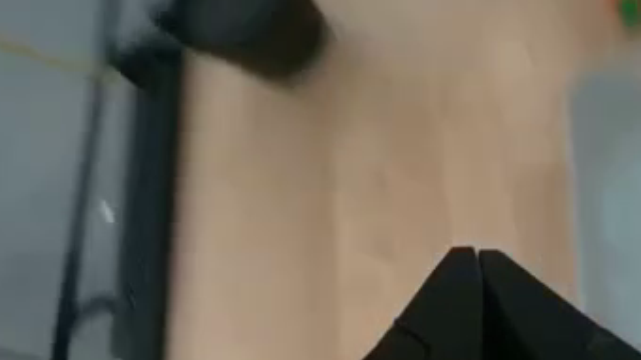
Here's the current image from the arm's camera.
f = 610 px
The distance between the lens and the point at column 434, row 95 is 47.2 centimeters.
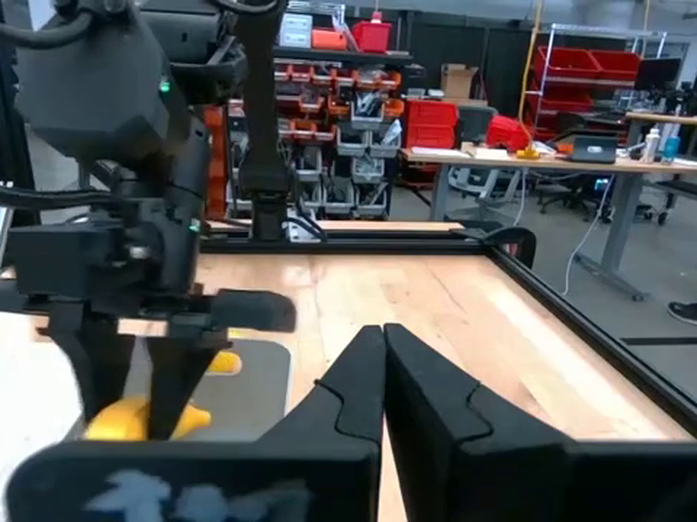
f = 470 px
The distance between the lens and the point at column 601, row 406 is 42.1 centimeters.
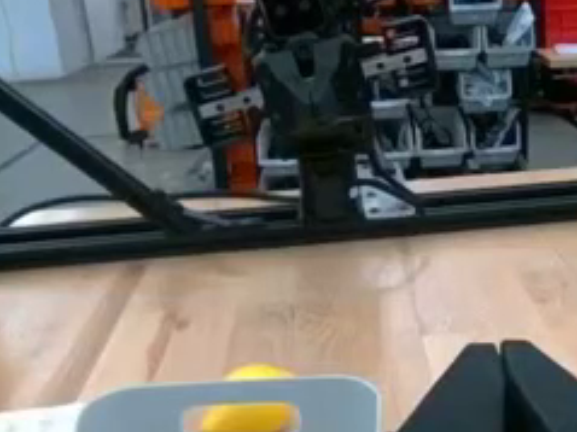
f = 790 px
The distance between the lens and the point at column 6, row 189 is 345.9 centimeters.
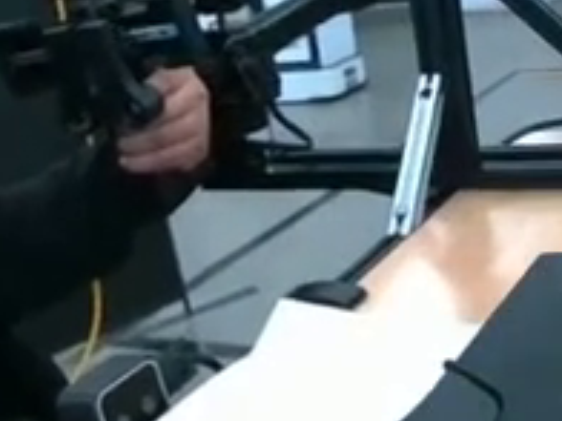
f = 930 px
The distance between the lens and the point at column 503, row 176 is 78.2 centimeters.
